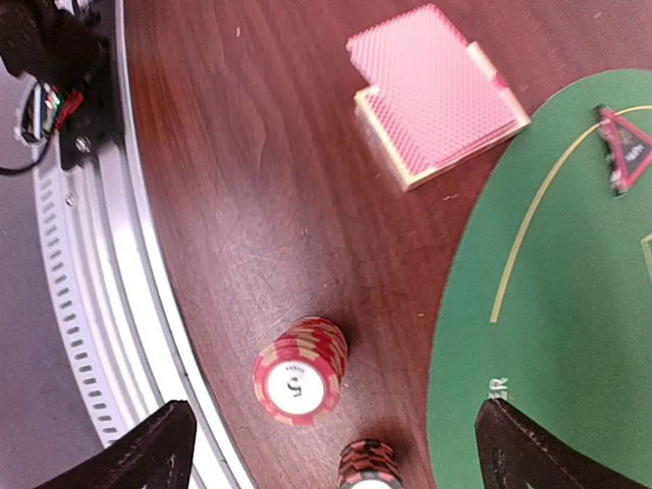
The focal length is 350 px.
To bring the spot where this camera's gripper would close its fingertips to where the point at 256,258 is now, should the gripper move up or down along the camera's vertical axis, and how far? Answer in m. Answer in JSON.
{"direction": "up", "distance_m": 0.044}

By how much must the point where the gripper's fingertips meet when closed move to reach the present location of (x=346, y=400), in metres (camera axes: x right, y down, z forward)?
(0.008, 0.046, 0.111)

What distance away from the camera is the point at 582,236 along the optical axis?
7.51 inches

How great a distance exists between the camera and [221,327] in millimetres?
214

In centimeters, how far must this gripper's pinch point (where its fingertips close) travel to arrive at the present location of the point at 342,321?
11.5

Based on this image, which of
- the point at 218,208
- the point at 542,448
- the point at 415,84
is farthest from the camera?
the point at 218,208

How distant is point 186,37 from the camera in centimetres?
23.4

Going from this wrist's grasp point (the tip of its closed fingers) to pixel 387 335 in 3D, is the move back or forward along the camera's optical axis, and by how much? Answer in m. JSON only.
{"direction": "forward", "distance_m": 0.111}

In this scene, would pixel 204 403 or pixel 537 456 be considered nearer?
pixel 537 456

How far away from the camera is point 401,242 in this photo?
0.206m

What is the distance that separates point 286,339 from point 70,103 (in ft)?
0.909

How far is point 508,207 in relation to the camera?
0.198m

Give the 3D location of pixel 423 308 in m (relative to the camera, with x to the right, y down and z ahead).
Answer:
(0.056, 0.040, 0.202)

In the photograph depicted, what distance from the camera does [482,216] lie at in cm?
20.0

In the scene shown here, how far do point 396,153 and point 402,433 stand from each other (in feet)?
0.573

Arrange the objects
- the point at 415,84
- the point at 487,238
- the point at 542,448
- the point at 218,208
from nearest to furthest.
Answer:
the point at 542,448
the point at 415,84
the point at 487,238
the point at 218,208

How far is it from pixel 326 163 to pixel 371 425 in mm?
170

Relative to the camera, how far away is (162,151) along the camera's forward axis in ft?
0.746

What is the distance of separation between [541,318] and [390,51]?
0.190 m

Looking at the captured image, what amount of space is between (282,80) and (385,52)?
0.077 m

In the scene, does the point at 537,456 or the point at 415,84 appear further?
the point at 415,84

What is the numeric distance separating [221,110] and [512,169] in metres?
0.202

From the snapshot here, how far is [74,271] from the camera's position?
0.226 meters

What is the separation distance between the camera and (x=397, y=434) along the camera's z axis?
0.650 feet

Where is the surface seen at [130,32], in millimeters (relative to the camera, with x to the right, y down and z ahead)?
(-185, -195, 242)

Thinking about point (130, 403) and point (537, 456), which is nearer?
point (537, 456)

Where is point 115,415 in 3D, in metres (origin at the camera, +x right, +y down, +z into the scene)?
(-0.172, 0.138, 0.215)
